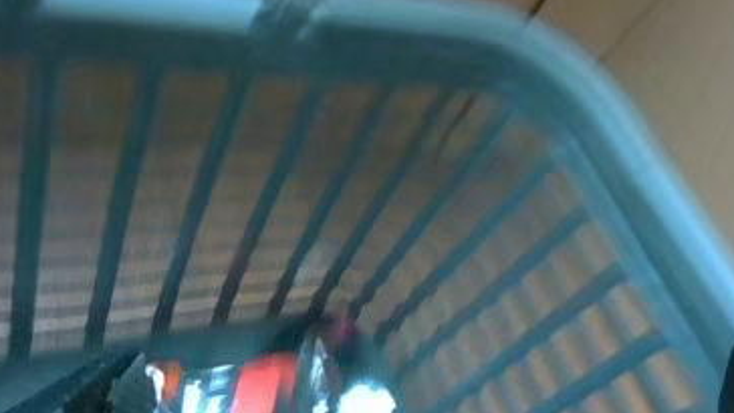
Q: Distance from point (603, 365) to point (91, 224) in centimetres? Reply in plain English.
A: The distance is about 25.3cm.
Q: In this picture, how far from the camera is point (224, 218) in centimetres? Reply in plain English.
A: Roughly 35.6cm from the viewpoint.
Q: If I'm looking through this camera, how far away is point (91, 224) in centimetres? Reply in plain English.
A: 32.5cm.
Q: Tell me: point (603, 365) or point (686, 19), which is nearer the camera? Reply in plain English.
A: Pretty sure it's point (603, 365).
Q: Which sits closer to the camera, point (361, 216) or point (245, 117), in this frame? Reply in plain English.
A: Pretty sure it's point (245, 117).
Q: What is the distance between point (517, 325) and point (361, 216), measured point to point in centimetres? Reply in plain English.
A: roughly 11.1cm
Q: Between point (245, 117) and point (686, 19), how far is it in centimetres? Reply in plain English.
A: Roughly 41.5cm in a straight line.
